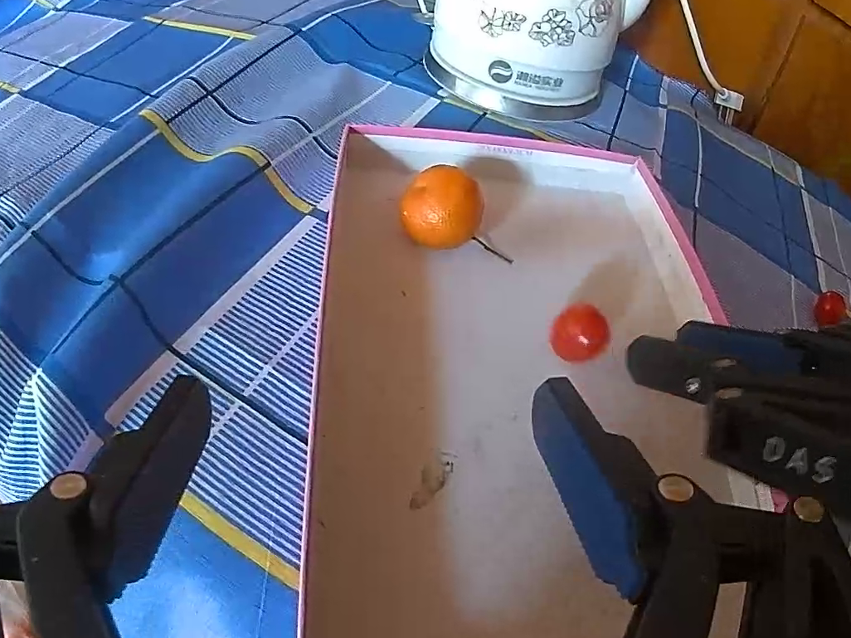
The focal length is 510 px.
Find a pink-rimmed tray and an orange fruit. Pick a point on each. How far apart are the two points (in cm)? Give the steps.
Pink-rimmed tray: pixel (454, 611), depth ~ 14.1 cm
Orange fruit: pixel (440, 202), depth ~ 23.9 cm
Difference across the image ~ 14.6 cm
Depth difference = 23.9 - 14.1 = 9.8 cm
Distance = sqrt(difference across the image**2 + depth difference**2) = sqrt(14.6**2 + 9.8**2) = 17.6 cm
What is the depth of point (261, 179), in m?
0.273
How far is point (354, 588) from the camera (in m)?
0.145
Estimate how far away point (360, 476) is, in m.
0.176
